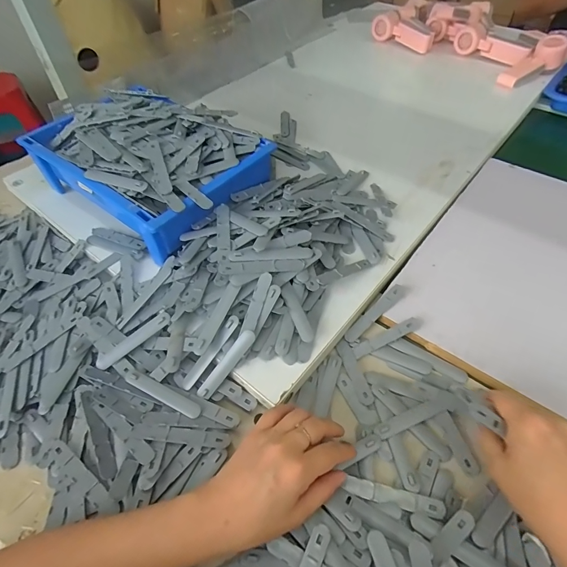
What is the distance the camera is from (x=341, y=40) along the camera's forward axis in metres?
0.901

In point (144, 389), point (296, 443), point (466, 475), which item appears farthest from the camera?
point (144, 389)

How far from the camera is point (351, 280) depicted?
437 millimetres

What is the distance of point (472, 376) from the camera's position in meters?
0.390

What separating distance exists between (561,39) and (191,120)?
2.571 feet

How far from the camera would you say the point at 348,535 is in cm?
29.7

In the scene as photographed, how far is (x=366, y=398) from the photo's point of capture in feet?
1.261

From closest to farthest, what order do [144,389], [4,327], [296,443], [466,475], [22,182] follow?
[296,443] < [466,475] < [144,389] < [4,327] < [22,182]

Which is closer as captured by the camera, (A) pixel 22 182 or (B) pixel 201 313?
(B) pixel 201 313

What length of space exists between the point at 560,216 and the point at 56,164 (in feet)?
2.424

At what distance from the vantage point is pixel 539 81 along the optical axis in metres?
0.744

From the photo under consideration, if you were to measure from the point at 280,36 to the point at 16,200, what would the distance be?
67.2 cm

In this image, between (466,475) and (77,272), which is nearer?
(466,475)

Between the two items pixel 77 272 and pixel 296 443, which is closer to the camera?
pixel 296 443

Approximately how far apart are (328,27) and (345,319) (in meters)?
0.870

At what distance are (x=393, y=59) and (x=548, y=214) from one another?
1.802 feet

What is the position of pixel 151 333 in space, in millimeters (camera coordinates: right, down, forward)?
(-148, 56, 405)

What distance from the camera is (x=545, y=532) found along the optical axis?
23.7 centimetres

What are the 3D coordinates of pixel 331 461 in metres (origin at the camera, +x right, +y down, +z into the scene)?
(0.040, 0.149, 0.302)

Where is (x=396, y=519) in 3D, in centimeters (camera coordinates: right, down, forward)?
(9.8, 20.5, 31.5)

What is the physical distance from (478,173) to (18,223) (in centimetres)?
72.3

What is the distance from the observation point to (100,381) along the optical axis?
38.7cm

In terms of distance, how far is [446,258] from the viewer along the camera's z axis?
483 millimetres
